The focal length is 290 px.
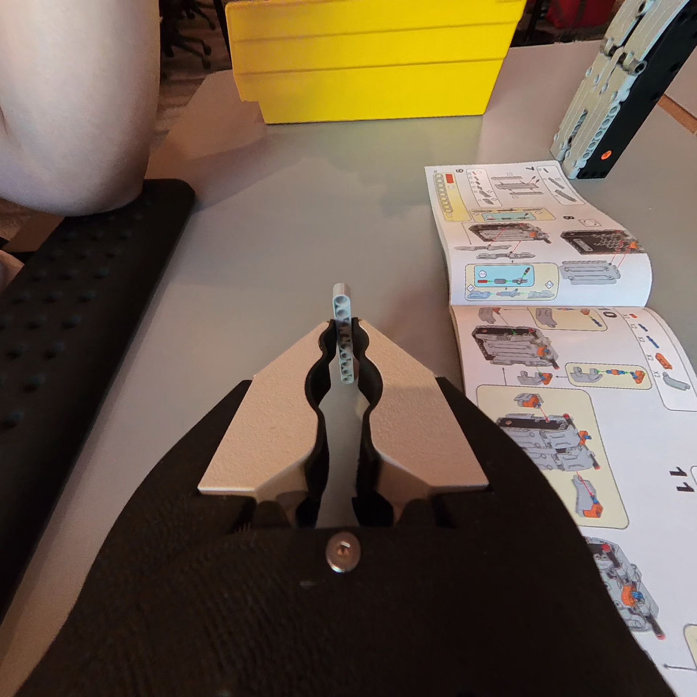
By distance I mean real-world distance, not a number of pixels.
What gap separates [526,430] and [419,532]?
0.424 feet

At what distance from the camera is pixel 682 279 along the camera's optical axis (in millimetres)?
203

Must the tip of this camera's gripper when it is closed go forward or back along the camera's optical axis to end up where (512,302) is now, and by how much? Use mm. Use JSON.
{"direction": "forward", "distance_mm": 44}

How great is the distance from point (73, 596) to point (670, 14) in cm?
45.9

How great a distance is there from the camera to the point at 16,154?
199 millimetres

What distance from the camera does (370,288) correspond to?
21.6 centimetres

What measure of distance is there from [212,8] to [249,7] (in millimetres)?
4949

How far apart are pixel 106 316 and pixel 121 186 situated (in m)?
0.12

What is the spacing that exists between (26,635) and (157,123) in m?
2.80

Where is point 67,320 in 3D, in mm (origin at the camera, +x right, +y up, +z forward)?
(-182, 18, 190)

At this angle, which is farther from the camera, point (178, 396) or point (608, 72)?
point (608, 72)

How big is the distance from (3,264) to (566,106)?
609 mm

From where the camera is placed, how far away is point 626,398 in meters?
0.16

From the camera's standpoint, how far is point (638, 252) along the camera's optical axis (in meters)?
0.19

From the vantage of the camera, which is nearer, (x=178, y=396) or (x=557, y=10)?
(x=178, y=396)

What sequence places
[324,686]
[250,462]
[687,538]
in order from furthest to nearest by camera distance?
[687,538] → [250,462] → [324,686]

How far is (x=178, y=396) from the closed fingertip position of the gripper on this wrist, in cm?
11.5

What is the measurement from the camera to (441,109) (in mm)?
338

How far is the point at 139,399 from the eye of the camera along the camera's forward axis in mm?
180

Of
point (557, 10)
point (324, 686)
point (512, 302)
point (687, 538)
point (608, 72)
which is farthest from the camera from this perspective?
point (557, 10)

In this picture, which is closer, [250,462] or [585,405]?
[250,462]

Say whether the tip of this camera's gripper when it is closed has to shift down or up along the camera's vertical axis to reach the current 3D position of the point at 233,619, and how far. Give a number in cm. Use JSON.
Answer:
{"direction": "down", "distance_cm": 5.3}

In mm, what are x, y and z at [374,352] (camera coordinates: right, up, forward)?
(10, -2, 108)

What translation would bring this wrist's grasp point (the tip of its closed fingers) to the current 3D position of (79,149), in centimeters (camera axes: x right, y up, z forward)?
(-18.2, 12.2, 4.6)

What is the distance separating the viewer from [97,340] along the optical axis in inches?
7.28

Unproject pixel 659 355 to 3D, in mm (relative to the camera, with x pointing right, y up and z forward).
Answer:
(178, -4, 168)

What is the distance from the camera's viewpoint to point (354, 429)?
0.16m
